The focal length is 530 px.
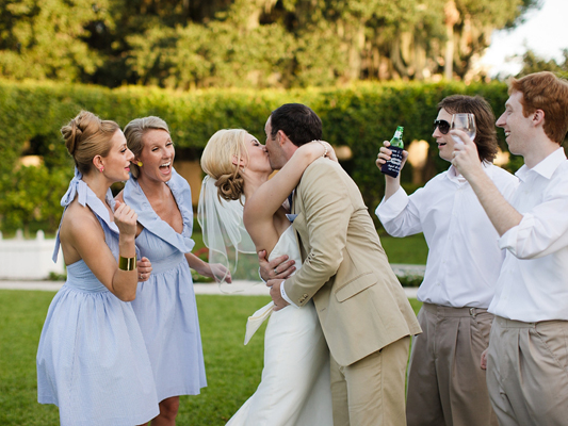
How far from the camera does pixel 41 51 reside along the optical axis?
23015 mm

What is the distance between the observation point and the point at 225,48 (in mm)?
21165

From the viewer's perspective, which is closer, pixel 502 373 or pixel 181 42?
pixel 502 373

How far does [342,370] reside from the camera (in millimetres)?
2782

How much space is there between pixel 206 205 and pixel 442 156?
5.33 ft

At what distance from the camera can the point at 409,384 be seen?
3534 mm

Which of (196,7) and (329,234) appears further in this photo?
(196,7)

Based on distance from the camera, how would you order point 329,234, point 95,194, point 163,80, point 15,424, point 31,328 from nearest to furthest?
1. point 329,234
2. point 95,194
3. point 15,424
4. point 31,328
5. point 163,80

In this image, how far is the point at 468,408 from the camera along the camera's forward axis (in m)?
3.26

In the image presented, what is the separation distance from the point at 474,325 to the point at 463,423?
60 cm

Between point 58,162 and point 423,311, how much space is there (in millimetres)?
18624

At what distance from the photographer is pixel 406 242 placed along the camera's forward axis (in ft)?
56.4

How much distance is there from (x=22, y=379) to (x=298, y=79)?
60.9 feet

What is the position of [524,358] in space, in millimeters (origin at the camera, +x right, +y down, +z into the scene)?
(1119, 676, 2480)

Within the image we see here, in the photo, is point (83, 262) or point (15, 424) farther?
point (15, 424)

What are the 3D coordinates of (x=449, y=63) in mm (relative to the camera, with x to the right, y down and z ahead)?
(7736, -7012, 24977)

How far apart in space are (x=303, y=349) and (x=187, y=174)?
968 inches

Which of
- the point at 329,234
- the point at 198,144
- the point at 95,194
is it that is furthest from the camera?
the point at 198,144

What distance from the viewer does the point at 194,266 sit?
155 inches

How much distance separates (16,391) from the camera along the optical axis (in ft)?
18.8

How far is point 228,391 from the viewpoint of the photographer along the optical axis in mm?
5729

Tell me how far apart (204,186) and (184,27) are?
71.7 feet

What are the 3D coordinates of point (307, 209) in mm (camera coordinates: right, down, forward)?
(117, -19, 2666)
